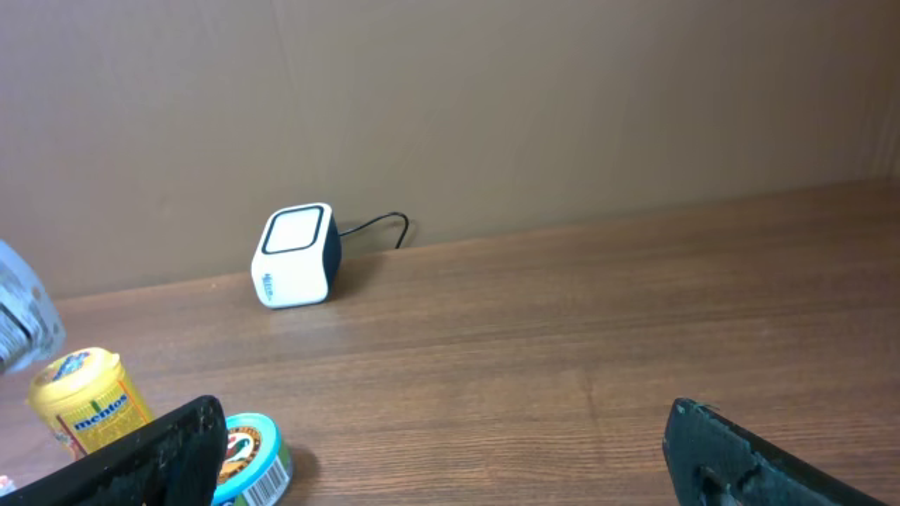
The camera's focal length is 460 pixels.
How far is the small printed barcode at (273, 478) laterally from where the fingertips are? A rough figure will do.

The lateral shift required before the jaws line up with the small printed barcode at (273, 478) is 11 centimeters to the left.

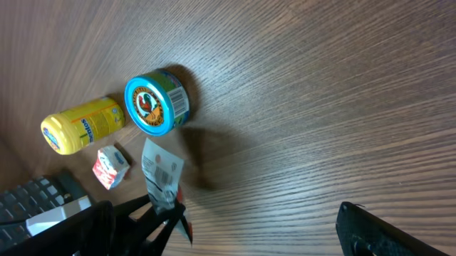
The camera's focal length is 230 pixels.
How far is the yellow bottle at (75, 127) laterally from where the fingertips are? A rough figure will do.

The lateral shift required before the jaws line up with the yellow bottle at (75, 127) is 19 centimeters to the left.

